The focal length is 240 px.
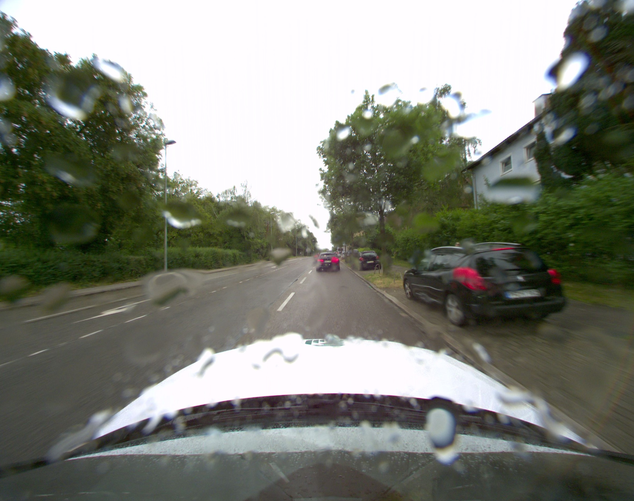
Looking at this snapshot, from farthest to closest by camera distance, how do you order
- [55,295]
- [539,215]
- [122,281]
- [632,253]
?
[122,281], [55,295], [539,215], [632,253]

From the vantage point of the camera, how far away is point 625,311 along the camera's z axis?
458 cm

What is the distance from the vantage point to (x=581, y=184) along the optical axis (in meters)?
6.94

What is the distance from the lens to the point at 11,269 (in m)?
10.3

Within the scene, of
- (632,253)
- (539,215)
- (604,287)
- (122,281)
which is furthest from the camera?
(122,281)

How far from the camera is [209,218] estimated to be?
144 ft

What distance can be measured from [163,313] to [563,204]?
37.3 ft

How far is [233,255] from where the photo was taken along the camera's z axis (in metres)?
33.6

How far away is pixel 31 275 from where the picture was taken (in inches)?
421

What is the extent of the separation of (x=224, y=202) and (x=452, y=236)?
3725 centimetres

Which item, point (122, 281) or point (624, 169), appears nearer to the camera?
point (624, 169)

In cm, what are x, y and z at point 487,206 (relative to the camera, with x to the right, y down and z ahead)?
(715, -180, 1020)

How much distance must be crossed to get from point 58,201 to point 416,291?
616 inches

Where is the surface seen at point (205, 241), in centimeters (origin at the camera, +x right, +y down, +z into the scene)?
(-2338, -145, 4793)

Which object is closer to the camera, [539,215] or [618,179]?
[618,179]

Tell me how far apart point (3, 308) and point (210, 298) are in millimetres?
7252

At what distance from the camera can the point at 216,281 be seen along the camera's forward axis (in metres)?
14.3

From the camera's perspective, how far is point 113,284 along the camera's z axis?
14597 mm

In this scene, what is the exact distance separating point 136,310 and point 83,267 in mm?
10191

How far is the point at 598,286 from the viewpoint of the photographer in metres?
6.31

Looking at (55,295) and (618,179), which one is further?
(55,295)

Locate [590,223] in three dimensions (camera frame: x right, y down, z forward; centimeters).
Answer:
(685, -64, 605)

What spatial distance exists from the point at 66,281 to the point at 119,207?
15.1 feet
